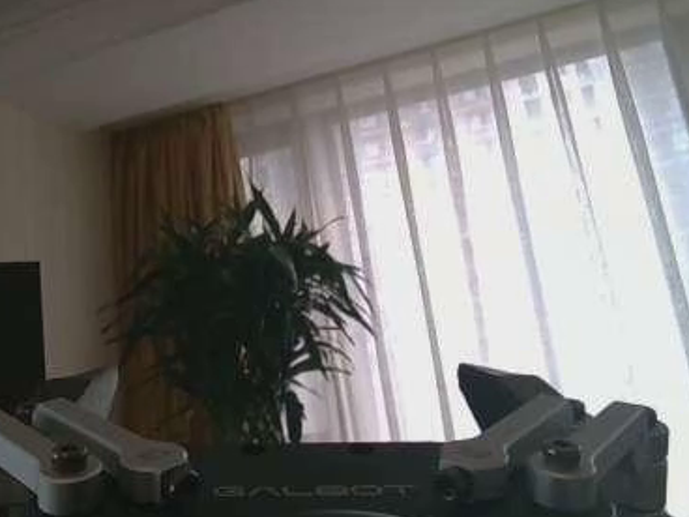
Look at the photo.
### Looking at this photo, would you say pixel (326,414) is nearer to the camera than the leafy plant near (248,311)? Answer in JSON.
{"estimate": false}

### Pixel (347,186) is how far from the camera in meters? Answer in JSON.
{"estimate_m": 2.72}

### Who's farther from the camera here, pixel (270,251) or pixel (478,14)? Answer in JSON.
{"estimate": "pixel (478,14)"}

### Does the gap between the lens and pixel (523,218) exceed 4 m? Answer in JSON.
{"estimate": false}

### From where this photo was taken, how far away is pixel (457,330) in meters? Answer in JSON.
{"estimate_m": 2.54}

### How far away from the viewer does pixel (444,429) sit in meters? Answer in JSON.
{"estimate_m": 2.39}

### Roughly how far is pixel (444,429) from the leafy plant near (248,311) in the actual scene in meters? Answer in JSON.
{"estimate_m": 0.85}

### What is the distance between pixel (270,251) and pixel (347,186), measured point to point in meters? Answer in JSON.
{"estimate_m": 0.95}

